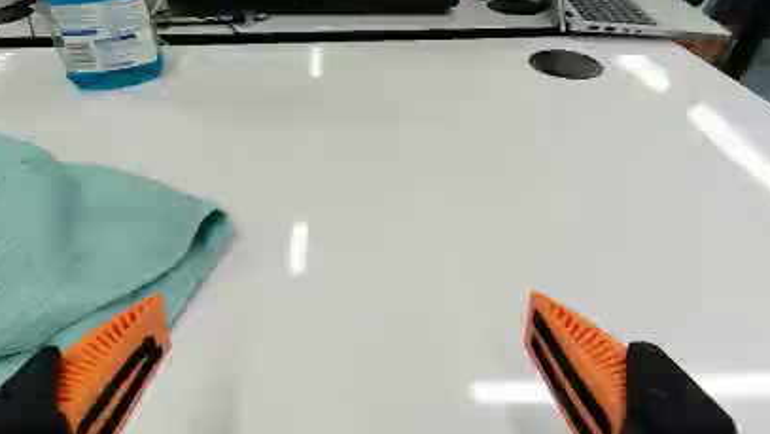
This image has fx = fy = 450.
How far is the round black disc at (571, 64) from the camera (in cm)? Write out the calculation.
True size ≈ 9.2 cm
Edges: (528, 64), (600, 64)
Size in pixels = 600 - 528 = 72 px
Depth = focal length · true size / size in pixels = 450 · 9.2 / 72 = 57.5 cm
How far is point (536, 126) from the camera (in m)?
0.466
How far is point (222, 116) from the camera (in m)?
0.484
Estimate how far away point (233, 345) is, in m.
0.265
